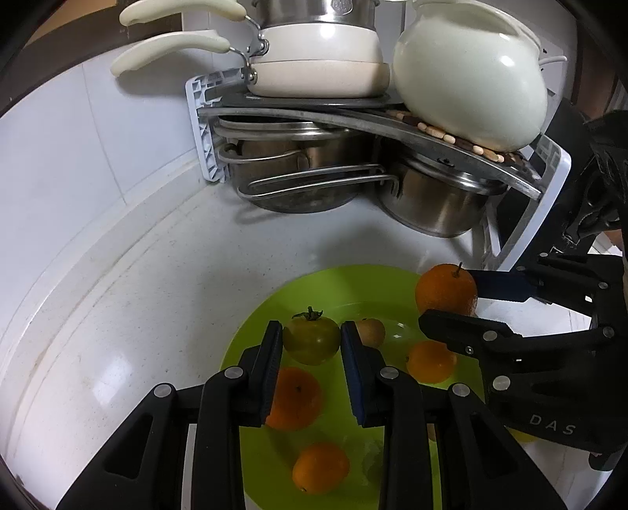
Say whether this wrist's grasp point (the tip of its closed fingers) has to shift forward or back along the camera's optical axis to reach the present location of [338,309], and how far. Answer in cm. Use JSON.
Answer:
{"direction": "forward", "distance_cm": 6.2}

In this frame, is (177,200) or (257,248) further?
(177,200)

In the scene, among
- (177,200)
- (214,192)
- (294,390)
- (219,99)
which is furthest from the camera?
(214,192)

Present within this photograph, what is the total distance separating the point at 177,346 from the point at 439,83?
0.295 metres

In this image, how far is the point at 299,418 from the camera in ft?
0.390

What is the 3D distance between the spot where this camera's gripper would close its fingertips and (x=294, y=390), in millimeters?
37

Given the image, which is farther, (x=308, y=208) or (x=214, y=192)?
(x=214, y=192)

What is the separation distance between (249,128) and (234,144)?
0.120ft

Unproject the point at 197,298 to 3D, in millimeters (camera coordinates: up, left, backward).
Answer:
(-30, 107, -207)

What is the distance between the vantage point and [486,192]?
7.84 inches

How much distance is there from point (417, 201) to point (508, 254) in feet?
0.379

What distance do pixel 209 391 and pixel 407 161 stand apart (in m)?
0.256

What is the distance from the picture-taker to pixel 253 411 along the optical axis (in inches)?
2.41

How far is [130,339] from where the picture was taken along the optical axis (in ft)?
0.567

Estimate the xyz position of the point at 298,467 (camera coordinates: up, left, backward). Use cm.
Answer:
(-11.3, 0.7, -10.1)

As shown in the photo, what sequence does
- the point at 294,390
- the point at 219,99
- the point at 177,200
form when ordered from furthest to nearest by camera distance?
the point at 177,200 → the point at 219,99 → the point at 294,390

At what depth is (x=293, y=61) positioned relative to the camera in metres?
0.166

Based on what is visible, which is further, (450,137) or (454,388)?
(450,137)

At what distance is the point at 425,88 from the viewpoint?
5.22 inches

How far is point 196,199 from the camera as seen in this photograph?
31.0 centimetres

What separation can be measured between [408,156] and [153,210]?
1.034 feet

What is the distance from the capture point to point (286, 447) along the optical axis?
0.406 ft

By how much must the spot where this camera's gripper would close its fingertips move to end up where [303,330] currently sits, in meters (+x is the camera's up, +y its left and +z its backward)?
(0.004, 0.003, 0.019)

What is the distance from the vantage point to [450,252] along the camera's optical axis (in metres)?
0.251

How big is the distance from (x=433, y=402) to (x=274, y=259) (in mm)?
200

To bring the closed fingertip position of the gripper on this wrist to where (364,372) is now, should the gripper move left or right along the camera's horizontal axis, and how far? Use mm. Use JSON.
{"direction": "right", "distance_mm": 19}

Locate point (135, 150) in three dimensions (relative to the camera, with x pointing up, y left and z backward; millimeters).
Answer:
(141, 215, -211)
